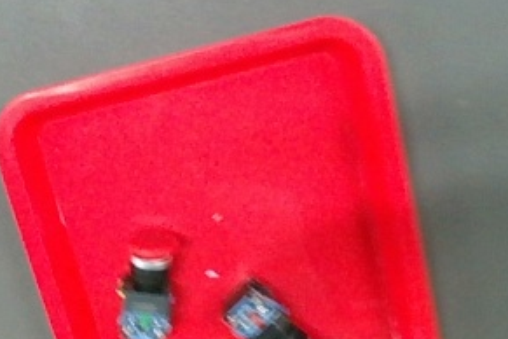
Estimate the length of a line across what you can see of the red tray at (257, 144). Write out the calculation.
True size ≈ 27.2 cm
Opposite edges: (48, 319), (417, 225)
Size in the image = √((417 − 48)² + (319 − 225)²) = 381 px
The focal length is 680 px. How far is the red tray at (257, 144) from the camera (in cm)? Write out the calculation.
Depth = focal length × true size ÷ size in the image = 680 × 27.2 ÷ 381 = 48.5 cm
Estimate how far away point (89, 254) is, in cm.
49.7
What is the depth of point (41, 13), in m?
0.460
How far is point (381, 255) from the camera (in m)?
0.488
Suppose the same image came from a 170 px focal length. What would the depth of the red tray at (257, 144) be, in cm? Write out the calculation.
Depth = focal length × true size ÷ size in the image = 170 × 27.2 ÷ 381 = 12.1 cm
